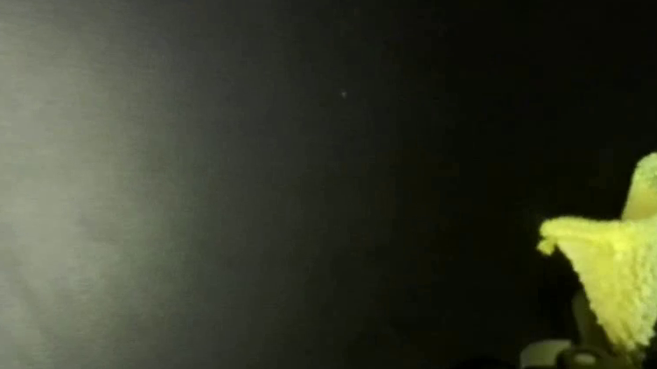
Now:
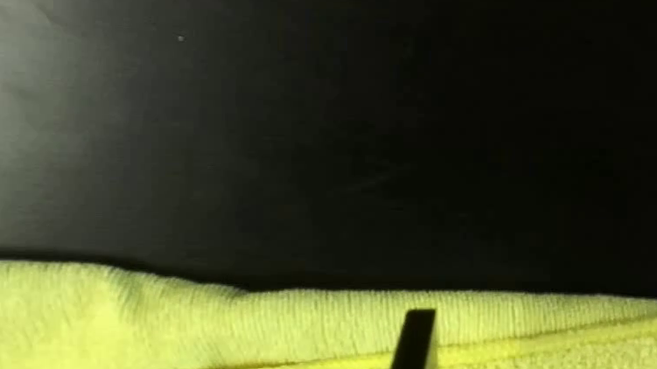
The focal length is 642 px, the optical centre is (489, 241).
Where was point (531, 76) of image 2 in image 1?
out of view
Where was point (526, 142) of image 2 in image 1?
out of view
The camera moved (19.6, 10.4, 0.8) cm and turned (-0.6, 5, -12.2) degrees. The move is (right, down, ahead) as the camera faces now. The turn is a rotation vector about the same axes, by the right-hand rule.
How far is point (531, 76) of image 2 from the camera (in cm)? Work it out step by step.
Match in image 1: out of view, so can't triangulate
Estimated depth ~ 20.5 cm
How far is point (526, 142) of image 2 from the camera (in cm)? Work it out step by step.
Match in image 1: out of view, so can't triangulate
Estimated depth ~ 21.2 cm
